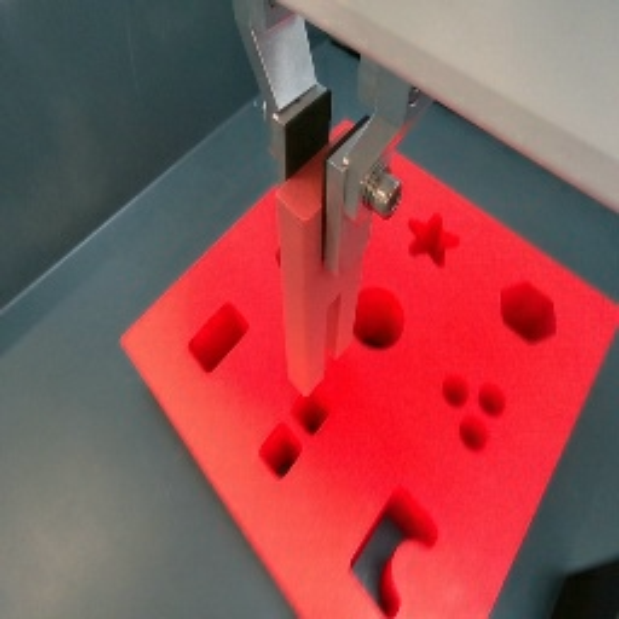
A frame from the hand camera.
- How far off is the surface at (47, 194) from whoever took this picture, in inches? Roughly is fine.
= 13
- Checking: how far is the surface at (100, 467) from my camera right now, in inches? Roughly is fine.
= 10
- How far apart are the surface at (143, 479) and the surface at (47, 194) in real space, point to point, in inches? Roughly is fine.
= 8
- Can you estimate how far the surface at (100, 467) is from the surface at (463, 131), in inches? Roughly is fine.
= 16
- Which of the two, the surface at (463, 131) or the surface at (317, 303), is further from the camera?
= surface at (463, 131)
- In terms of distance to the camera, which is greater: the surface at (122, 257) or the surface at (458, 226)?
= surface at (122, 257)
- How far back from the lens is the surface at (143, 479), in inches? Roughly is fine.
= 10
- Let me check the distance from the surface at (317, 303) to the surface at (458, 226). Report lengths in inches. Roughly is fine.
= 6
